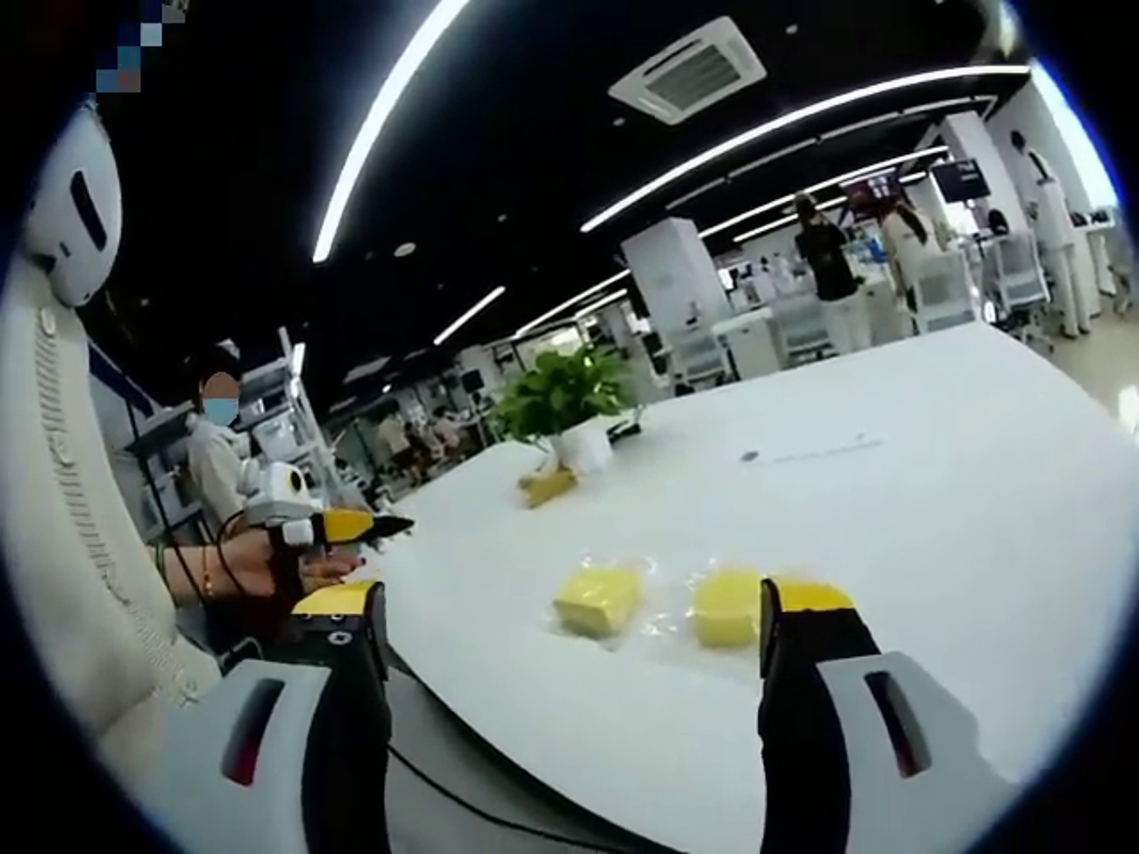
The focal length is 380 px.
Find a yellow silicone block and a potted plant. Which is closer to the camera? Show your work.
Yellow silicone block: at (595, 605), depth ~ 37.1 cm
Potted plant: at (556, 401), depth ~ 85.4 cm
Compare the depths: 37.1 < 85.4
Closer to the camera: yellow silicone block
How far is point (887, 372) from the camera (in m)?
0.638
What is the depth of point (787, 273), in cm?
461.0
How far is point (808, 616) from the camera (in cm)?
6.5
